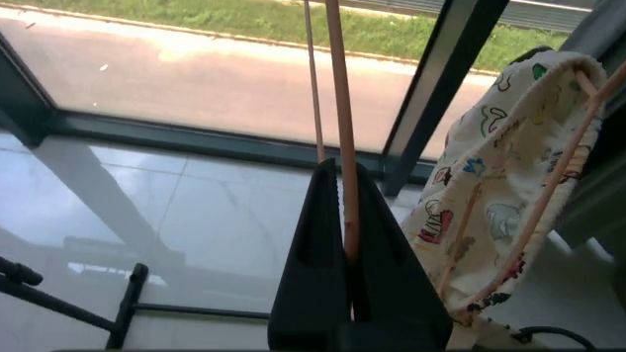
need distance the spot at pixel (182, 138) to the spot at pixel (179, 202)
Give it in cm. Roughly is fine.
It's about 24 centimetres.
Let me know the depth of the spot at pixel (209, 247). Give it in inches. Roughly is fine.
Estimated at 38 inches.
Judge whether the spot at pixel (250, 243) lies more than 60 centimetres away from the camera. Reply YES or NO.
YES
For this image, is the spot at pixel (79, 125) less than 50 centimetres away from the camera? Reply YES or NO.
NO
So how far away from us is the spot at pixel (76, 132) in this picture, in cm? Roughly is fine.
Around 110 centimetres.
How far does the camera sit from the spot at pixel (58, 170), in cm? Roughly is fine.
The depth is 103 centimetres.
